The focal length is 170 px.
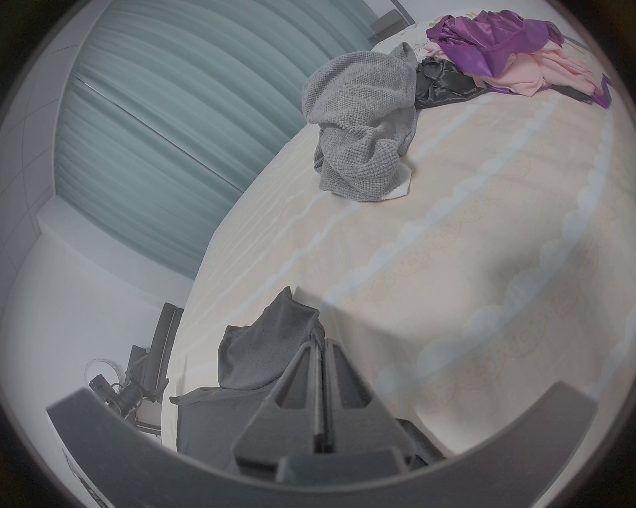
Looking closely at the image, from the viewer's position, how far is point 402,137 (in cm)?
15.8

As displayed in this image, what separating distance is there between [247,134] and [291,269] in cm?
132.5

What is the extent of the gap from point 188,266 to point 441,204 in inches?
104.38

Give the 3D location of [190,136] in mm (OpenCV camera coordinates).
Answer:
(-976, -906, 958)

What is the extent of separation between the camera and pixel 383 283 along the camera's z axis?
0.116m

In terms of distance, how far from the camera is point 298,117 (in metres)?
1.016

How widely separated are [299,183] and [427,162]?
10.15 inches

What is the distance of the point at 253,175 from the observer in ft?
4.225

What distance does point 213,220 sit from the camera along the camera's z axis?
5.086 ft

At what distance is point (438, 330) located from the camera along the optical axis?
78mm

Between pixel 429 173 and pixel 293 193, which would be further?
pixel 293 193

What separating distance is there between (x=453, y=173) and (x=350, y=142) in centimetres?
9.4

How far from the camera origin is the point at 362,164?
130mm

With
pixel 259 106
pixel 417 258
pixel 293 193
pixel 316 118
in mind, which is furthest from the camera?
pixel 259 106

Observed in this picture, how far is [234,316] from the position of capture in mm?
271

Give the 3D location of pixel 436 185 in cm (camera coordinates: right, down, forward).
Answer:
(9.9, -5.7, 11.9)

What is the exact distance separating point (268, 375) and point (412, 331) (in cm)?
13.0

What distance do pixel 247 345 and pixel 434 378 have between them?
0.179m

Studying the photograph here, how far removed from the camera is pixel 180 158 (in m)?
1.067

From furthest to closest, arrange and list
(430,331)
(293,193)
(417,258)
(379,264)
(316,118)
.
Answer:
(293,193), (316,118), (379,264), (417,258), (430,331)

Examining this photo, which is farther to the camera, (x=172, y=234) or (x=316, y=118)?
(x=172, y=234)

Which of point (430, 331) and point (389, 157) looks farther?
point (389, 157)

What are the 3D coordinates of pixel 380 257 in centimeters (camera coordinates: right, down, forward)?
(4.9, 0.2, 12.8)
